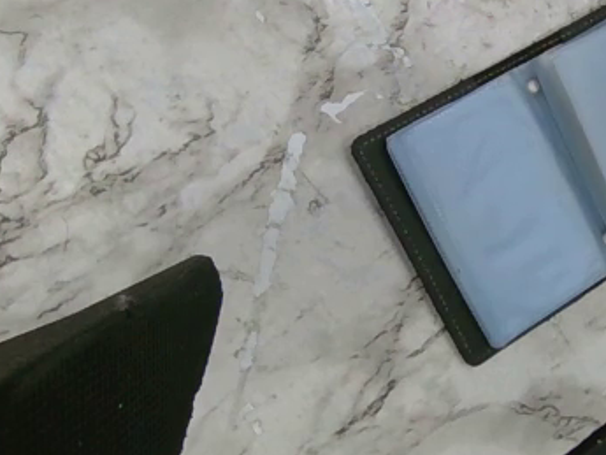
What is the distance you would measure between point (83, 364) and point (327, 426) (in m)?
0.210

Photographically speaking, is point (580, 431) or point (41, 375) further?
point (580, 431)

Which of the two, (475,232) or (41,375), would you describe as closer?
(41,375)

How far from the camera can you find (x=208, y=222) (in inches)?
11.62

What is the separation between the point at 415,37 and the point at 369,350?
0.125 m

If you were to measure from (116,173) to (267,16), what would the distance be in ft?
0.258

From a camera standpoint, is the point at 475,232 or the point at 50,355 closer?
the point at 50,355

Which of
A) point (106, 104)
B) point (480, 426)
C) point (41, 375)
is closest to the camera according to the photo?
point (41, 375)

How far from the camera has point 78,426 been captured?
0.348 ft

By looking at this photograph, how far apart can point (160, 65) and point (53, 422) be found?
0.681 feet

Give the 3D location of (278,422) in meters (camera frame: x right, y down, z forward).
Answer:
(-0.008, 0.073, 0.303)

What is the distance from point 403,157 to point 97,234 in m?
0.112

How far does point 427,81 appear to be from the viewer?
30.0 cm

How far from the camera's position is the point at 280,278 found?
299mm

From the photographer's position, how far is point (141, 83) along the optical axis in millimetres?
290

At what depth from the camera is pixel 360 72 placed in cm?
29.7

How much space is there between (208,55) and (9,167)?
3.02 inches

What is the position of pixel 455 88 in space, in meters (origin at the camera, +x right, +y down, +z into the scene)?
(0.061, -0.056, 0.298)

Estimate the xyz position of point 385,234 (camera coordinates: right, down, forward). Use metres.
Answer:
(0.033, 0.003, 0.302)

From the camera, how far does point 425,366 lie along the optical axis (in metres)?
0.307

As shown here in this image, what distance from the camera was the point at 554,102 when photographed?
0.296 m

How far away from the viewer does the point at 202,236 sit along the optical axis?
295 millimetres

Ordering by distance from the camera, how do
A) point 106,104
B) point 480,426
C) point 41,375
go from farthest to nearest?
point 480,426, point 106,104, point 41,375
